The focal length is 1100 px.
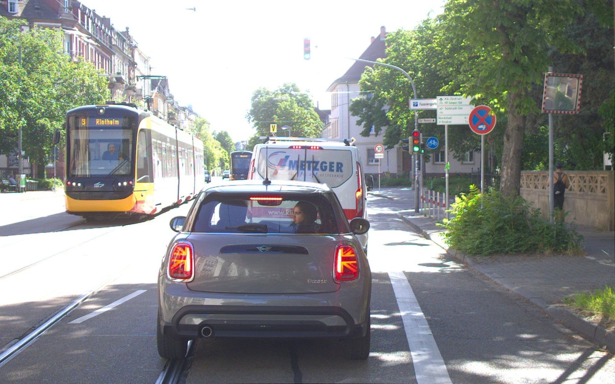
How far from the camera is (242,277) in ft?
26.9

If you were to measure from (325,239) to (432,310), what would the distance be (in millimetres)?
4358

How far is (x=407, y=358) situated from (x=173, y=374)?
1981 mm

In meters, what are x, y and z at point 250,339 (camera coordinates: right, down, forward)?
(-0.42, 1.14, 8.30)

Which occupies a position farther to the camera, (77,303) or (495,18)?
(495,18)

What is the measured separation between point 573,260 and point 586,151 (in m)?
13.7

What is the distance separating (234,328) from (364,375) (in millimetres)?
1049

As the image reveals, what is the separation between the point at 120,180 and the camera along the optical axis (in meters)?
31.2

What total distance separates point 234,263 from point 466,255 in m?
13.1

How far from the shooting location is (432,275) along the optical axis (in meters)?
16.9

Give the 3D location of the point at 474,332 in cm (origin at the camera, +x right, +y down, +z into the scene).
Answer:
(167, 142, 1084)

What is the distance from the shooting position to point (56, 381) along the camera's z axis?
7970 millimetres

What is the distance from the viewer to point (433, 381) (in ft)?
26.7

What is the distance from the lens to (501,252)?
65.3 ft

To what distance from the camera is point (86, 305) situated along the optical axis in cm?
1256

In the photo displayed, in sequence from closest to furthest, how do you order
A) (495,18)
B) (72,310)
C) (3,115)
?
1. (72,310)
2. (495,18)
3. (3,115)

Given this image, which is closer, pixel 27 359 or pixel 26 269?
pixel 27 359

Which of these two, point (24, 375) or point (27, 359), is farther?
point (27, 359)

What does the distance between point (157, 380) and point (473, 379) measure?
7.70 ft

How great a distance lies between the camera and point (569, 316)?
11881 millimetres

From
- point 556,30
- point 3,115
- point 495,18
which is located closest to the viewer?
point 495,18

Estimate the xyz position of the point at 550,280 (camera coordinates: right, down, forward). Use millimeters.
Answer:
(3578, 1342, 16036)

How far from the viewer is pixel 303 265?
833cm
